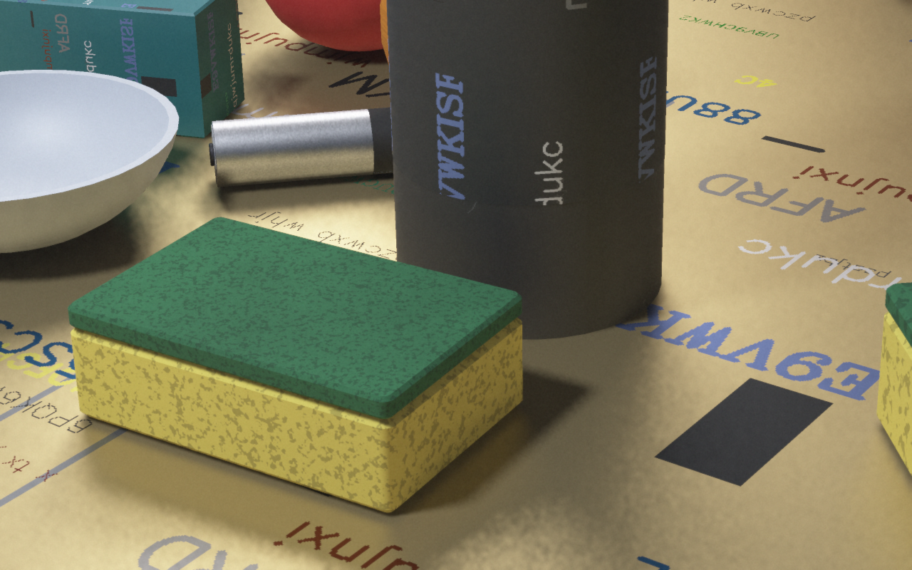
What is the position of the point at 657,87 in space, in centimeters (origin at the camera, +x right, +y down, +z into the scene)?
(5.4, -5.3, 56.0)

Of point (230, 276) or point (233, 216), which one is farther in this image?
point (233, 216)

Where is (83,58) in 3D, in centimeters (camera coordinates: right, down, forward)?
(-12.5, -7.6, 70.3)

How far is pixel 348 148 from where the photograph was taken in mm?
660

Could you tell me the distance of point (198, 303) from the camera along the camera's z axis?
1.715 ft

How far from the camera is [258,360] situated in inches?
19.49

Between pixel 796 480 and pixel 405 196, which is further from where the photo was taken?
pixel 405 196

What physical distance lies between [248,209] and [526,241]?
0.414ft

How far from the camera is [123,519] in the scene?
49.4cm

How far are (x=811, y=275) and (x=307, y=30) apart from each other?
0.236 m

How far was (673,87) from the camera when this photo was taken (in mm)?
736

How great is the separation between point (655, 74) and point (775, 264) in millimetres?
82

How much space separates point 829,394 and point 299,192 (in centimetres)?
19.9

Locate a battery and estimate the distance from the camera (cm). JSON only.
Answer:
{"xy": [301, 147], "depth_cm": 65.7}

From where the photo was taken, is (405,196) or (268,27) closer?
(405,196)

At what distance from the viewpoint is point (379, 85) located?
0.745 metres

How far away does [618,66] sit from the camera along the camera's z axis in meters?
0.543

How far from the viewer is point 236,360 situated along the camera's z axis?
498 mm
